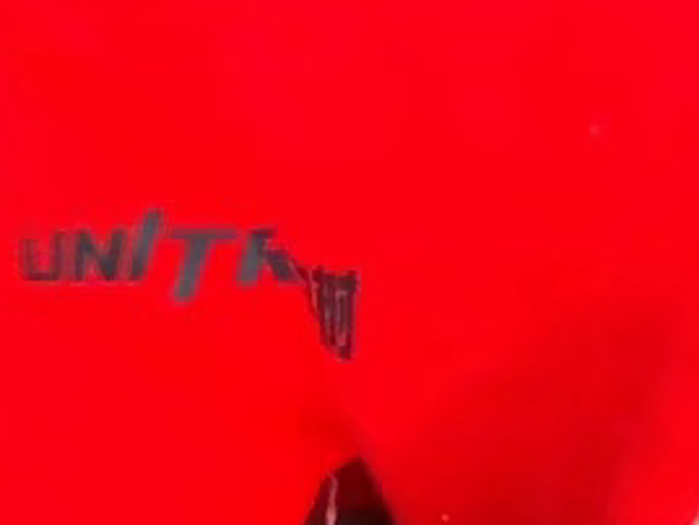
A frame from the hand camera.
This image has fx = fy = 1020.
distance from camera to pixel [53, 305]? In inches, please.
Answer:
Around 4.3 in.
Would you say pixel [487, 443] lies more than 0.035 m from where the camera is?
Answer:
Yes.
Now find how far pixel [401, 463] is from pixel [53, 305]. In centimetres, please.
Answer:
Around 5.5 cm.
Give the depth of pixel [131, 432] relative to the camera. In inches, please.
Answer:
Around 4.2 in.
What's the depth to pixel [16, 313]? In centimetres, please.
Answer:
Around 11.1 cm.
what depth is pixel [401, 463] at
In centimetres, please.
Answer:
Around 6.8 cm.
